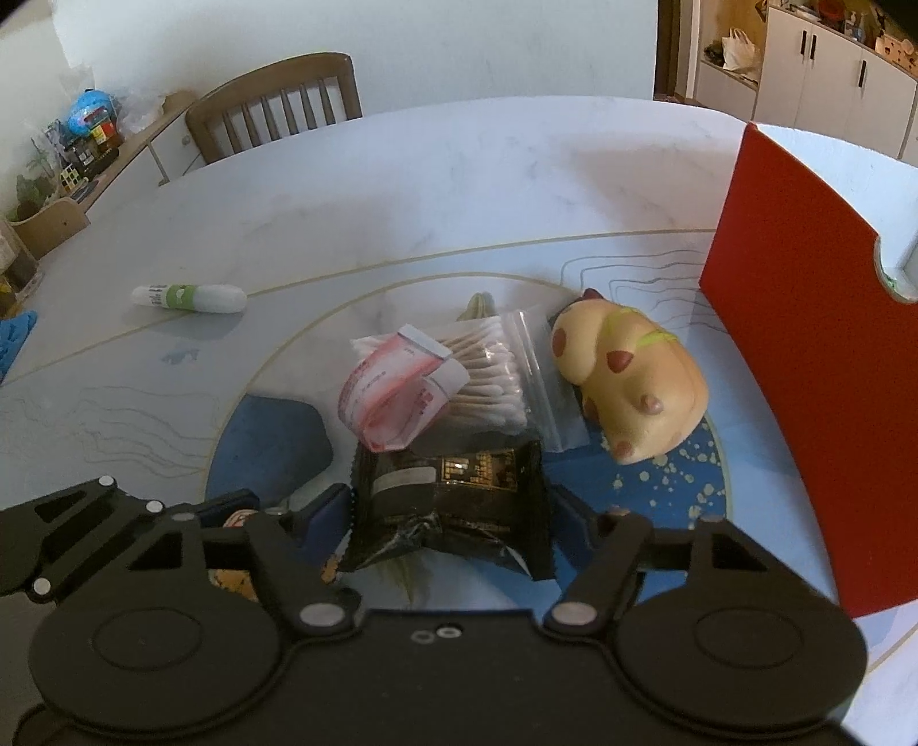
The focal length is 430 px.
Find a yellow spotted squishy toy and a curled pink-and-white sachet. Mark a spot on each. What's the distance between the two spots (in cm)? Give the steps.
Yellow spotted squishy toy: pixel (626, 391), depth ≈ 13.5 cm
Curled pink-and-white sachet: pixel (396, 396), depth ≈ 14.4 cm
Offset in the image plane ≈ 7.7 cm
Depth offset = 14.4 - 13.5 = 0.9 cm
Distance = √(offset in the image plane² + depth offset²) = √(7.7² + 0.9²) = 7.8 cm
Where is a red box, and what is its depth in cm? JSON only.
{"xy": [804, 356], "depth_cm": 13.2}
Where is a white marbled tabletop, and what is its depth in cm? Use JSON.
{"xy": [459, 173], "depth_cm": 29.9}
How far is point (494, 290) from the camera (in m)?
0.223
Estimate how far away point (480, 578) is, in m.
0.144
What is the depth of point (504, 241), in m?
0.245
